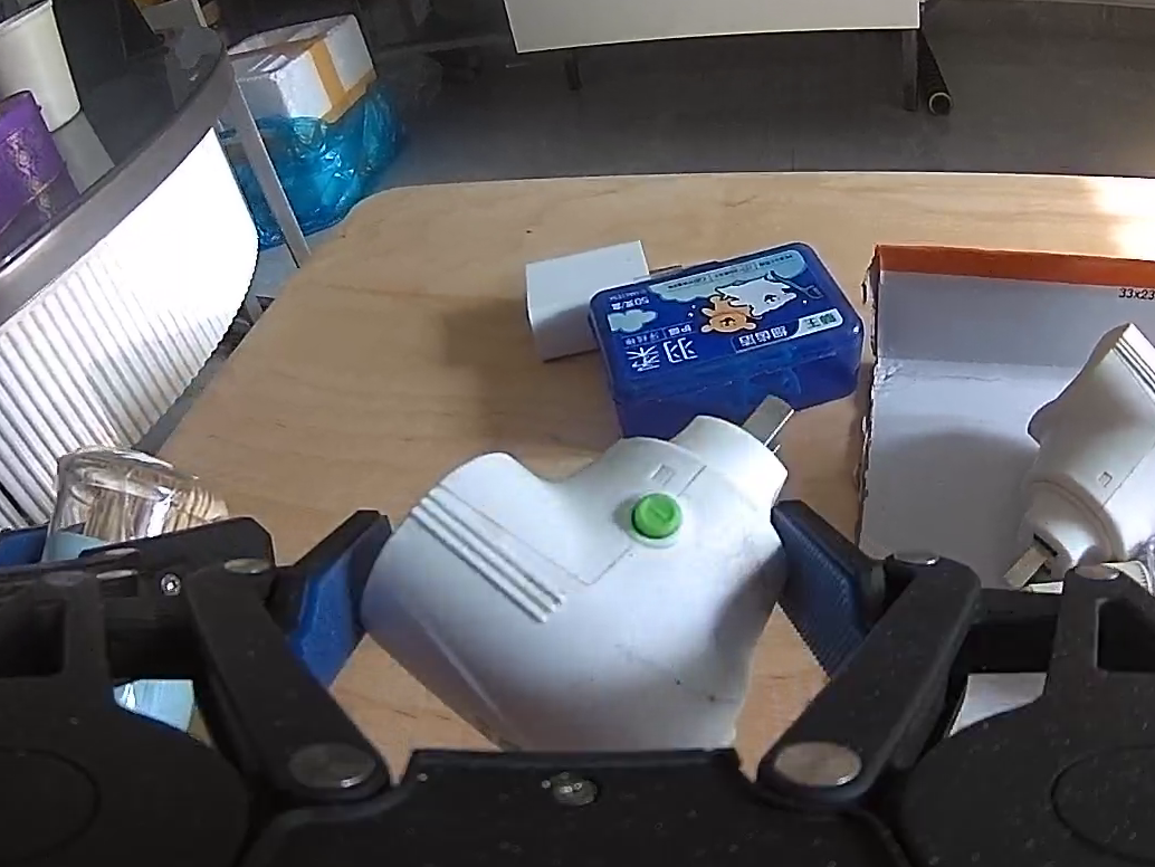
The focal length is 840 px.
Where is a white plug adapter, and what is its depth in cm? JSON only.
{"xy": [580, 602], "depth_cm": 10.0}
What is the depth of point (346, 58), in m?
1.277
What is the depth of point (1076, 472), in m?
0.188
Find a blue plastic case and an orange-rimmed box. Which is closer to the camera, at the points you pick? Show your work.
Blue plastic case: pixel (725, 334), depth ≈ 27.6 cm
Orange-rimmed box: pixel (1127, 301), depth ≈ 23.8 cm
Comparison: 23.8 < 27.6
Answer: orange-rimmed box
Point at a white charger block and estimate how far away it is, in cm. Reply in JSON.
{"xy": [569, 295], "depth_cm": 32.0}
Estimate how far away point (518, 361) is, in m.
0.336
